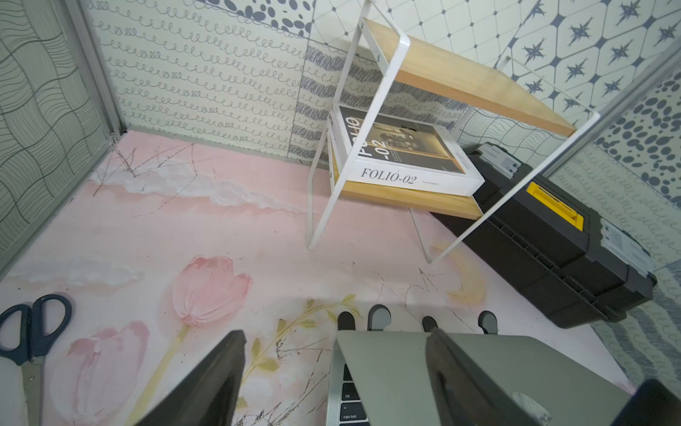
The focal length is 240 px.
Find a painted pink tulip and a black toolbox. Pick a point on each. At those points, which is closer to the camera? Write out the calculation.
Painted pink tulip: at (93, 382), depth ≈ 27.6 cm
Black toolbox: at (578, 267), depth ≈ 46.8 cm
Compare the depths: 27.6 < 46.8
Closer: painted pink tulip
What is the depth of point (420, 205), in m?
0.402
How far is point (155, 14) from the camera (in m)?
0.412
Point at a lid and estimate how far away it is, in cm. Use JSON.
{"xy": [615, 240], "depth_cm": 48.1}
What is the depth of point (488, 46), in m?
0.498
